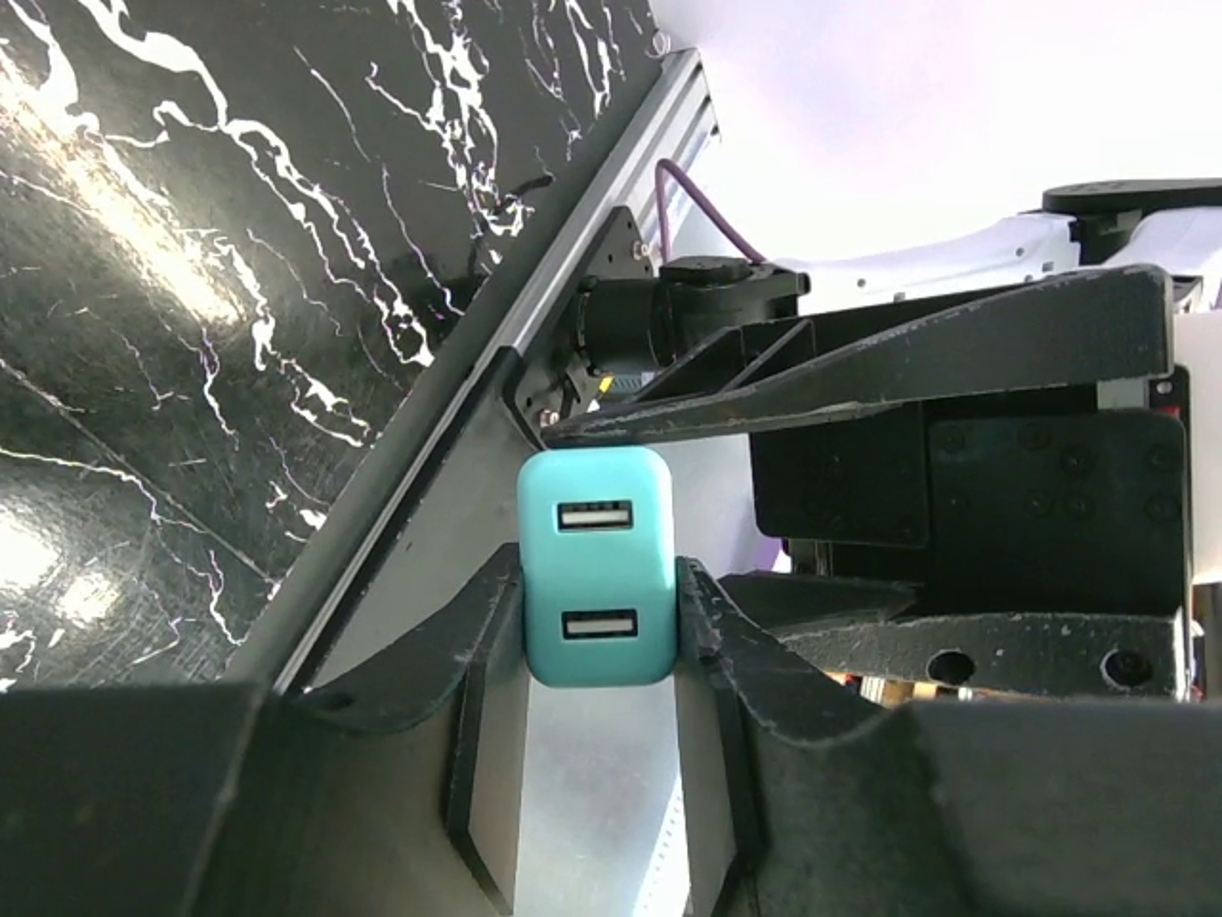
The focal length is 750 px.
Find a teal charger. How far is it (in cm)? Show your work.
Position in the image: (596, 507)
Edges: (592, 447), (603, 684)
Apparent span = sqrt((603 - 592)^2 + (684 - 447)^2) = 237 px
Real span ≈ 3.9 cm
Distance = focal length * real span / apparent span = 750 * 3.9 / 237 = 12.3 cm
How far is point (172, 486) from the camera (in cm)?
28.2
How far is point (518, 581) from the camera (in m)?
0.122
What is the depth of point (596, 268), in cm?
51.7
